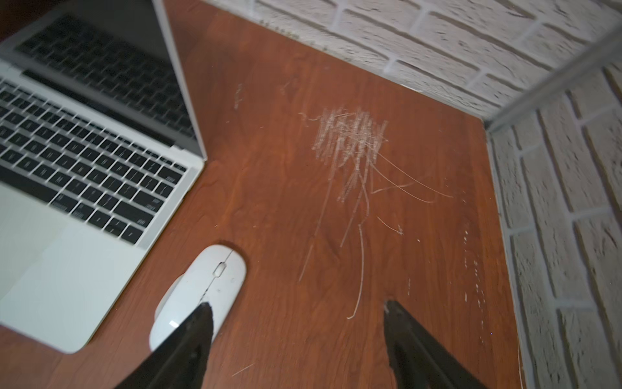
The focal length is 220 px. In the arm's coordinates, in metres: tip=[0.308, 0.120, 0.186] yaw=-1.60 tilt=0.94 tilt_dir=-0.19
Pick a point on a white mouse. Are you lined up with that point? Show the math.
White mouse: at (212, 278)
Where the gripper would land if lowered vertically: (268, 310)
Offset right in the picture ~ -0.063 m
Offset up in the picture ~ 0.028 m
Picture right, in the arm's axes = (cos(yaw), sin(yaw)) = (cos(-1.60), sin(-1.60)) = (-0.029, -1.000)
Picture up, in the arm's axes = (-sin(yaw), cos(yaw)) = (1.000, -0.029)
Move = offset right * picture right + offset up * picture up = -0.063 * (-0.029, -1.000) + 0.028 * (1.000, -0.029) = (0.030, 0.062) m
Goal = tip + move = (0.308, 0.120) + (0.030, 0.062) = (0.338, 0.182) m
Distance to move = sqrt(0.030**2 + 0.062**2) = 0.069 m
Lined up (within 0.02 m)? 0.069 >= 0.02, so no
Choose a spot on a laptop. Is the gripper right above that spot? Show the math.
Laptop: at (102, 150)
Where the gripper would land if lowered vertically: (268, 310)
Offset right in the picture ~ -0.221 m
Offset up in the picture ~ 0.166 m
Picture right, in the arm's axes = (cos(yaw), sin(yaw)) = (cos(-1.60), sin(-1.60)) = (-0.029, -1.000)
Picture up, in the arm's axes = (-sin(yaw), cos(yaw)) = (1.000, -0.029)
Move = offset right * picture right + offset up * picture up = -0.221 * (-0.029, -1.000) + 0.166 * (1.000, -0.029) = (0.172, 0.216) m
Goal = tip + move = (0.308, 0.120) + (0.172, 0.216) = (0.480, 0.336) m
Distance to move = sqrt(0.172**2 + 0.216**2) = 0.276 m
Lined up (within 0.02 m)? 0.276 >= 0.02, so no
